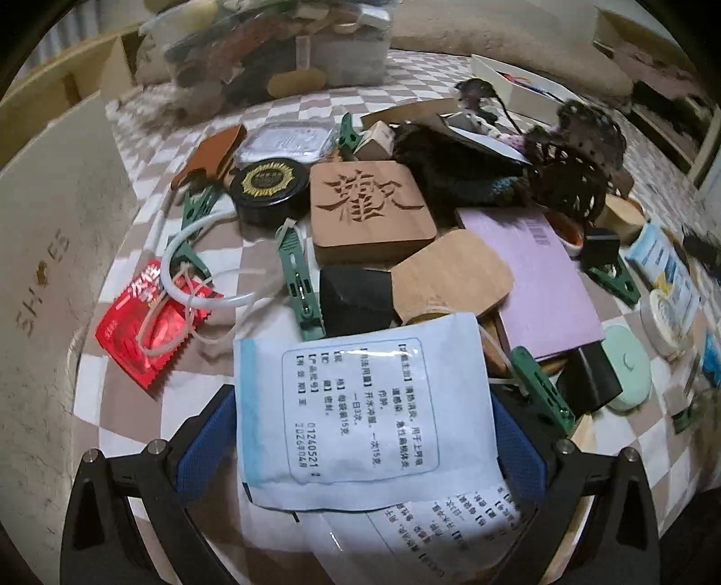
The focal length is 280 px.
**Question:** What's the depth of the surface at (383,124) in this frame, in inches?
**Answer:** around 7.0 inches

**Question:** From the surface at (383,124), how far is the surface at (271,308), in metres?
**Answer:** around 0.163 metres

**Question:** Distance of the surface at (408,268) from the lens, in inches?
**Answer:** around 4.7 inches

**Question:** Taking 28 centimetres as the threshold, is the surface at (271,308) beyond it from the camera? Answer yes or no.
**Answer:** no

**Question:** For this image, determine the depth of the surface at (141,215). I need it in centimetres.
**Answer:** around 16.1 centimetres

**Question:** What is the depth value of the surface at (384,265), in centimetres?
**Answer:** around 13.3 centimetres

